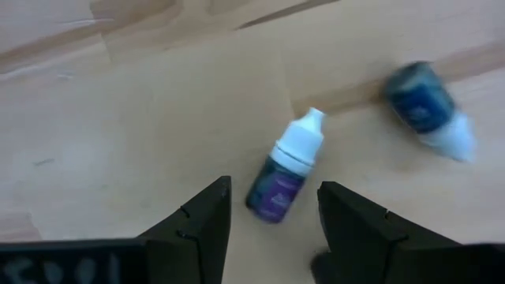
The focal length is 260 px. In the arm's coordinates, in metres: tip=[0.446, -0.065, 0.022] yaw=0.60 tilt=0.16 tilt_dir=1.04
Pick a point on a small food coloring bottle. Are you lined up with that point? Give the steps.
Small food coloring bottle: pixel (278, 183)
Going straight down, the gripper lands at: (278, 188)
Error right in the picture ≈ -0.002 m
Error up in the picture ≈ 0.006 m
Picture right, in the arm's axes = (cos(yaw), sin(yaw)) = (cos(0.60), sin(0.60)) = (0.825, 0.565)
Picture up, in the arm's axes = (-sin(yaw), cos(yaw)) = (-0.565, 0.825)
Move = error right · picture right + error up · picture up = -0.002 · (0.825, 0.565) + 0.006 · (-0.565, 0.825) = (-0.005, 0.004) m
Goal = tip + move = (0.446, -0.065) + (-0.005, 0.004) = (0.441, -0.061) m
Length of the move = √((-0.005)² + 0.004²) = 0.006 m
Lined up (within 0.02 m)? 0.006 < 0.02, so yes
